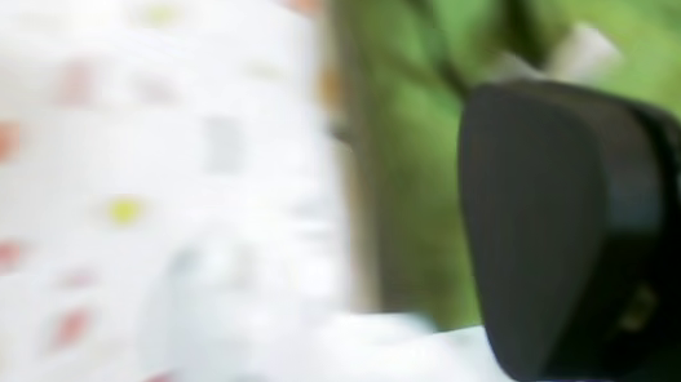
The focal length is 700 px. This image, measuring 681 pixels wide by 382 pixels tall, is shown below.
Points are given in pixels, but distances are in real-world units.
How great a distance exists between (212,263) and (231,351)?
0.077ft

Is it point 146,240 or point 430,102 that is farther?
point 430,102

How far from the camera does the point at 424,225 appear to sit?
0.200 m

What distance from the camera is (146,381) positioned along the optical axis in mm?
170

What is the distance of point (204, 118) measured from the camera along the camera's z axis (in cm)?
17.9

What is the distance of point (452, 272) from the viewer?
0.200m

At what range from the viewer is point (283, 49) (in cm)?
19.1

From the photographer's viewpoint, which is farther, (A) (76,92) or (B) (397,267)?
(B) (397,267)

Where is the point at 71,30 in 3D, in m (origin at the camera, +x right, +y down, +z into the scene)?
(-0.065, -0.039, 0.161)

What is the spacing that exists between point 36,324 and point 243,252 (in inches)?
2.18

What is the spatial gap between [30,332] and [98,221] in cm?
3.0

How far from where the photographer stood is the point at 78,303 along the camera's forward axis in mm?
161

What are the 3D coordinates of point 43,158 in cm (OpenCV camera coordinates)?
(-7.0, -0.8, 15.7)

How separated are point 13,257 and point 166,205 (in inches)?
1.55

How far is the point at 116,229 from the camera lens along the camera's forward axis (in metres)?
0.166

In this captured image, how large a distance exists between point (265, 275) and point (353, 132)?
0.048 meters

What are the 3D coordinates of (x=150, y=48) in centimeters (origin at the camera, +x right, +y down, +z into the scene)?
(-4.8, -3.6, 17.1)

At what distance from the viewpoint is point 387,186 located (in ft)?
0.672

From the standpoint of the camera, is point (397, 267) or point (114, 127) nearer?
point (114, 127)

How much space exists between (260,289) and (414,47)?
0.252 ft

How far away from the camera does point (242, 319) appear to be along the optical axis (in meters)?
0.183
